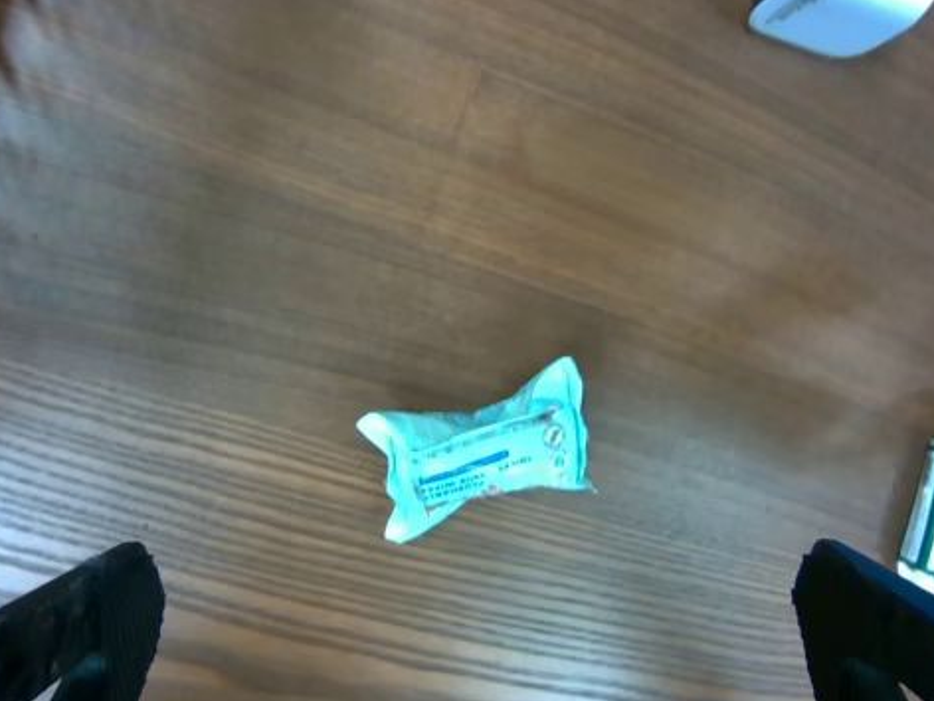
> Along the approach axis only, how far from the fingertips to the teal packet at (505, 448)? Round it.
21cm
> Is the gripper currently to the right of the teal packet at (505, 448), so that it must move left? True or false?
false
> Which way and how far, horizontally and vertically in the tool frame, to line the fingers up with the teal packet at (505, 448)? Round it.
right: 1cm, down: 12cm
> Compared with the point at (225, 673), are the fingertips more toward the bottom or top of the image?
top
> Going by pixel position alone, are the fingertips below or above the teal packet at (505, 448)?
below
